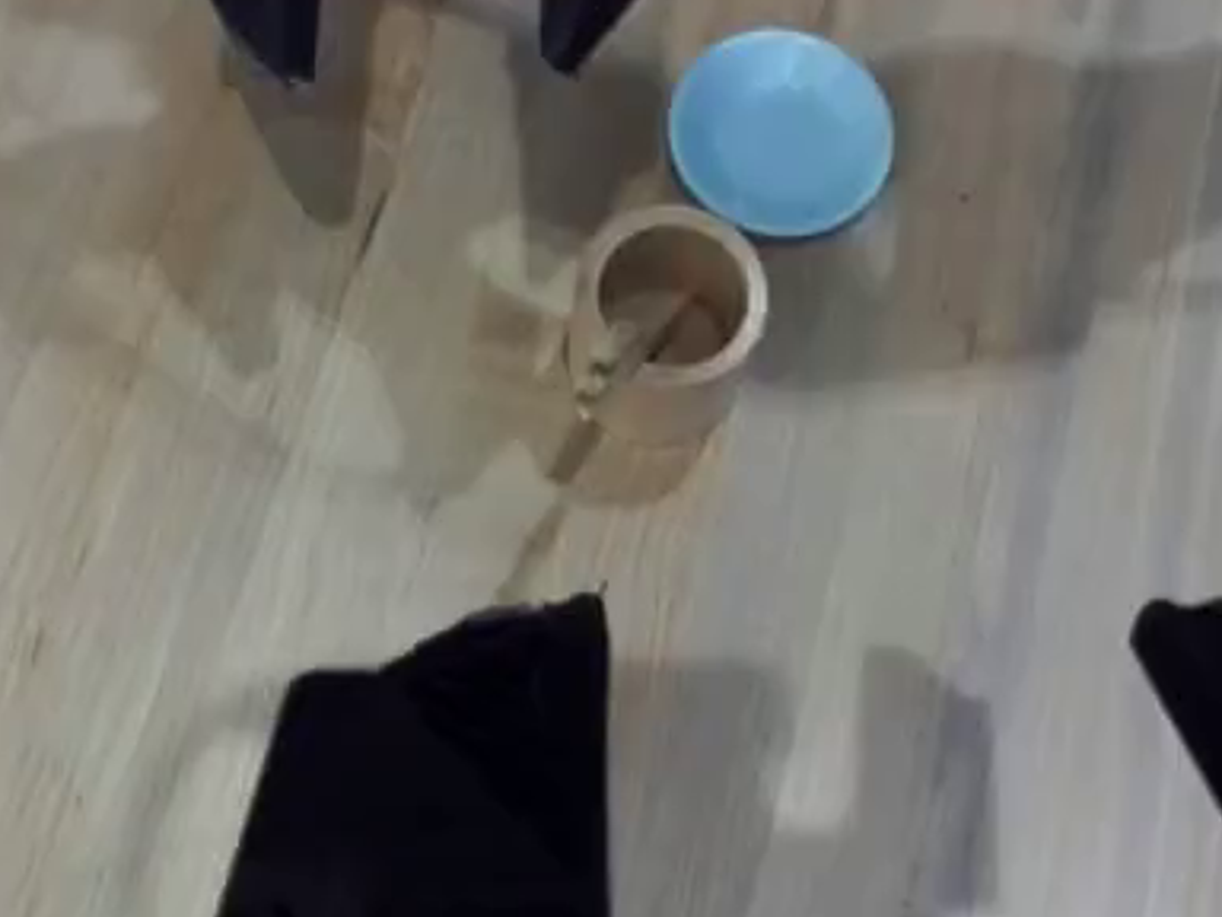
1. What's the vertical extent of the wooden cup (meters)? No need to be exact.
Approximately 0.06 meters.
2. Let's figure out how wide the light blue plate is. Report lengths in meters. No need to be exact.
Approximately 0.08 meters.
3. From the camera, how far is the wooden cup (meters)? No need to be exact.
Approximately 0.38 meters.
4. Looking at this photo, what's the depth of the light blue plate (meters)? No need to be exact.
Approximately 0.41 meters.
